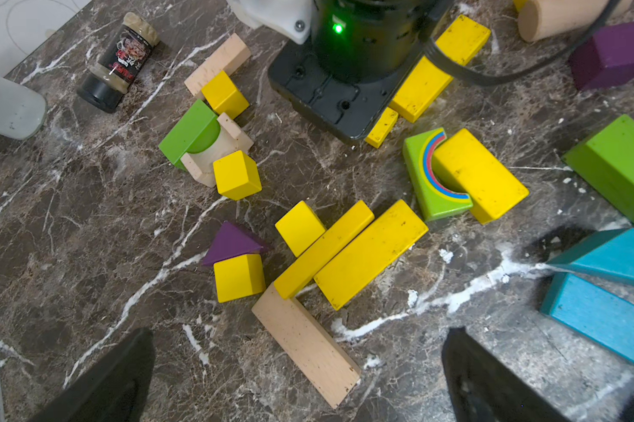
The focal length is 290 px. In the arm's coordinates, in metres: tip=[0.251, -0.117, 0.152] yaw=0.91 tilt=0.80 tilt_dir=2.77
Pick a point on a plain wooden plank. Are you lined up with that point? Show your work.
Plain wooden plank: pixel (326, 364)
Where the gripper would land if lowered straight down: (349, 302)
Error right in the image ~ -0.019 m
Error up in the image ~ -0.039 m
Image right, in the arm's axes = (cos(yaw), sin(yaw)) = (cos(0.91), sin(0.91)) = (0.614, 0.790)
Image up, in the arm's axes = (-sin(yaw), cos(yaw)) = (-0.790, 0.614)
Move = error right * image right + error up * image up = -0.019 * (0.614, 0.790) + (-0.039) * (-0.790, 0.614) = (0.019, -0.039) m
New position = tip + move = (0.251, -0.117) + (0.019, -0.039) = (0.270, -0.156) m
Distance to move = sqrt(0.019**2 + (-0.039)**2) = 0.043 m
Lined up (within 0.02 m)? 0.043 >= 0.02, so no
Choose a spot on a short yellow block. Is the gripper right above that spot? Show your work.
Short yellow block: pixel (469, 170)
Where the gripper would land if lowered straight down: (349, 302)
Error right in the image ~ 0.090 m
Error up in the image ~ 0.084 m
Image right, in the arm's axes = (cos(yaw), sin(yaw)) = (cos(0.91), sin(0.91)) = (0.614, 0.790)
Image up, in the arm's axes = (-sin(yaw), cos(yaw)) = (-0.790, 0.614)
Move = error right * image right + error up * image up = 0.090 * (0.614, 0.790) + 0.084 * (-0.790, 0.614) = (-0.011, 0.123) m
New position = tip + move = (0.251, -0.117) + (-0.011, 0.123) = (0.240, 0.006) m
Distance to move = sqrt((-0.011)**2 + 0.123**2) = 0.123 m
Lined up (within 0.02 m)? 0.123 >= 0.02, so no
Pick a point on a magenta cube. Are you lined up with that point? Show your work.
Magenta cube: pixel (610, 59)
Where the gripper would land if lowered straight down: (349, 302)
Error right in the image ~ 0.183 m
Error up in the image ~ 0.147 m
Image right, in the arm's axes = (cos(yaw), sin(yaw)) = (cos(0.91), sin(0.91)) = (0.614, 0.790)
Image up, in the arm's axes = (-sin(yaw), cos(yaw)) = (-0.790, 0.614)
Move = error right * image right + error up * image up = 0.183 * (0.614, 0.790) + 0.147 * (-0.790, 0.614) = (-0.004, 0.235) m
New position = tip + move = (0.251, -0.117) + (-0.004, 0.235) = (0.247, 0.118) m
Distance to move = sqrt((-0.004)**2 + 0.235**2) = 0.235 m
Lined up (within 0.02 m)? 0.235 >= 0.02, so no
